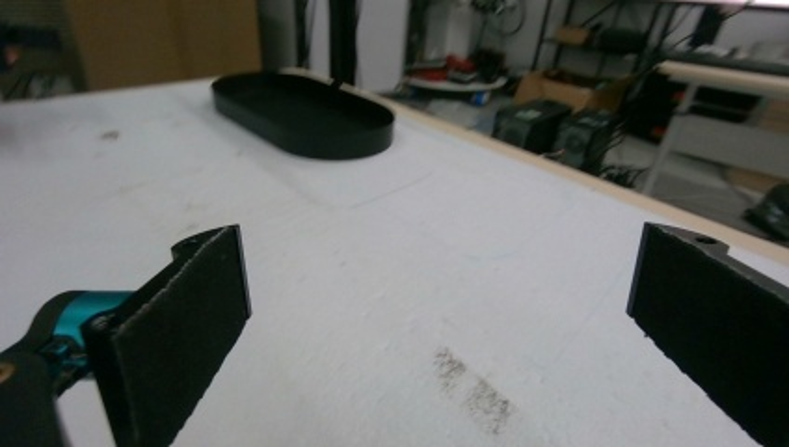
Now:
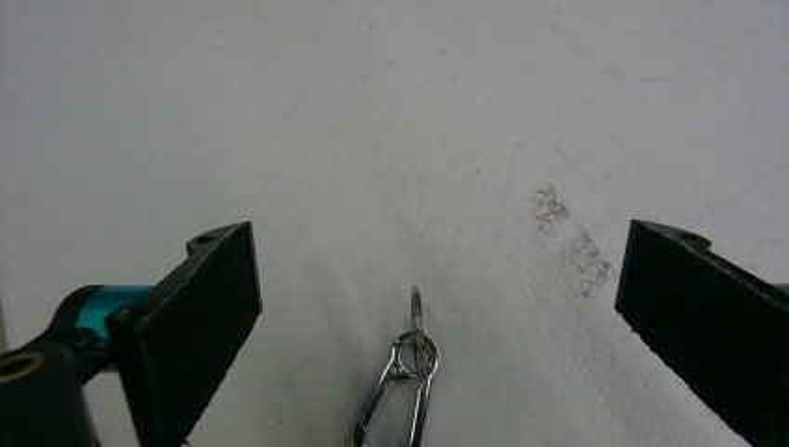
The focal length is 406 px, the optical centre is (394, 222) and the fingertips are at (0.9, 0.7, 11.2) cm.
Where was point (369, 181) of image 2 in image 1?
[296, 377]
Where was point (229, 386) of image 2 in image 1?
out of view
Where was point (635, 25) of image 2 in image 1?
[478, 223]
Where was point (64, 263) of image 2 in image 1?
out of view
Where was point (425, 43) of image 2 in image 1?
[328, 260]
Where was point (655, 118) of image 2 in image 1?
[509, 282]
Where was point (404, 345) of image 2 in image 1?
out of view
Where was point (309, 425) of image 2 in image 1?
out of view
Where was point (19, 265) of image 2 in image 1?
out of view
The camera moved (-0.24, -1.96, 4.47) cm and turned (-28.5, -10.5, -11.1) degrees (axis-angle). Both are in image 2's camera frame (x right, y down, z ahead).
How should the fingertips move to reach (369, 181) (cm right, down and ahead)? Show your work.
Same point in image 1: (296, 377)
Lens distortion: small
Corrected for the turn = (296, 377) rotated by (28.5, 10.5, 11.1) degrees = (369, 154)
Parallax in y = 154 - 181 = -27 px
Pixels from centre = 154 - 222 = -68 px
Depth = (focal length · move down - pixels from centre · move ahead) / parallax = (406 · (-1.96) - (-68) · 4.47) / (-27) = (-795.76 - (-303.96)) / (-27) = -491.8 / (-27) = 18.2 cm
Right of the camera = (x - centre x) · depth / focal length = (369 - 394) · 18.2 / 406 = -1.1 cm
Down from the camera = (y - centre y) · depth / focal length = (181 - 222) · 18.2 / 406 = -1.8 cm
From the fingertips = (right, down, depth) - fingertips = (-1.1, -1.8, 18.2) - (0.9, 0.7, 11.2) = (-2.0, -2.5, 7.0) cm
If I closed now, would that point be between the fingertips? no
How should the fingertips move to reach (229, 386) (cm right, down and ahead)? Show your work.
Same point in image 1: out of view, so can't triangulate
Depth by eye ≈ 14.0 cm
Right of the camera = (x - centre x) · depth / focal length = (229 - 394) · 14.0 / 406 = -5.7 cm
Down from the camera = (y - centre y) · depth / focal length = (386 - 222) · 14.0 / 406 = 5.7 cm
From the fingertips = (right, down, depth) - fingertips = (-5.7, 5.7, 14.0) - (0.9, 0.7, 11.2) = (-6.6, 5.0, 2.8) cm
If I closed now, would that point be between the fingertips? no
